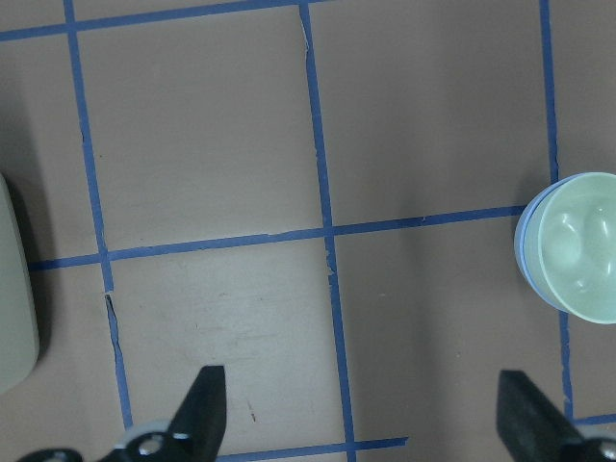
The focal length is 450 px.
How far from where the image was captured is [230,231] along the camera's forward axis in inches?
18.77

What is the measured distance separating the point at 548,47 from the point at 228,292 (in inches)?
16.46

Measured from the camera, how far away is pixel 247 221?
1.561 ft

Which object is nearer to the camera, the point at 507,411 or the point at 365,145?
the point at 507,411

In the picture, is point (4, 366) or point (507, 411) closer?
point (507, 411)

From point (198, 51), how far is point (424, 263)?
1.063ft

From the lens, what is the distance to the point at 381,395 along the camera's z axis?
489 millimetres

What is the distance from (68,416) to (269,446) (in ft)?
0.744

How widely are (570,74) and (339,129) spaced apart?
24.3 cm

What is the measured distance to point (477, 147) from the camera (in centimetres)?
46.5

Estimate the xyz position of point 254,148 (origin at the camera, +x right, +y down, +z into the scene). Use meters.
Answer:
(-0.059, -0.088, 0.469)

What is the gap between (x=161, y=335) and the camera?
0.488 m

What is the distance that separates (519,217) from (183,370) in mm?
398

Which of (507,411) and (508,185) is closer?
(507,411)

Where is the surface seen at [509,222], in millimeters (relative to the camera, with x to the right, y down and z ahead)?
(211, -11, 472)

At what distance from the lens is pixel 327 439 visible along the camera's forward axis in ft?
1.622

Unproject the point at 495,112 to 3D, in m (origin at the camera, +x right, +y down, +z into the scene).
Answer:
(0.191, -0.125, 0.461)

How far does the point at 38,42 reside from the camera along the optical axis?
0.462 metres

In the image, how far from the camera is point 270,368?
1.602ft

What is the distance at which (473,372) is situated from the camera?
486 millimetres

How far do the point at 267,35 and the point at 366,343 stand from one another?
34.0cm
